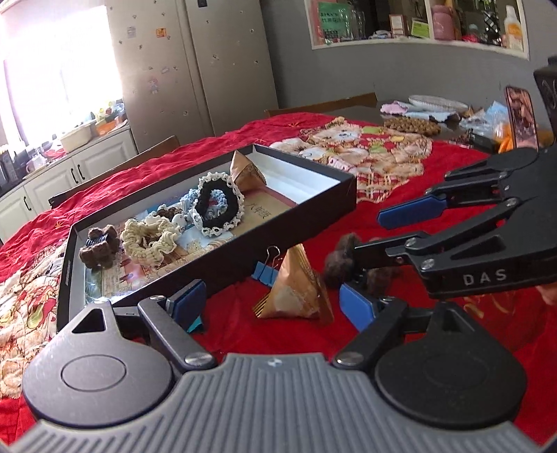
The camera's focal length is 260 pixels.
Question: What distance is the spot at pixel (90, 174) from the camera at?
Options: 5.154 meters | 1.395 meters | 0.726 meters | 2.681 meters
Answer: 1.395 meters

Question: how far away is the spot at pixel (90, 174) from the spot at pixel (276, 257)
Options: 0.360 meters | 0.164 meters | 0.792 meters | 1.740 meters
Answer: 1.740 meters

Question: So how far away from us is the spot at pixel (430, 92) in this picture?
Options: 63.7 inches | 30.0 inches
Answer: 30.0 inches

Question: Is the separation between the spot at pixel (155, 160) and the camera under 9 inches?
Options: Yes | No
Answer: No

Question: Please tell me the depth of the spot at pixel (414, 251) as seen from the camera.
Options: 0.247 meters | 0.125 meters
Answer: 0.125 meters

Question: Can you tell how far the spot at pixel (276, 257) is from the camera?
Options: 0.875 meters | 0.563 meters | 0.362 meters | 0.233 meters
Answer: 0.233 meters

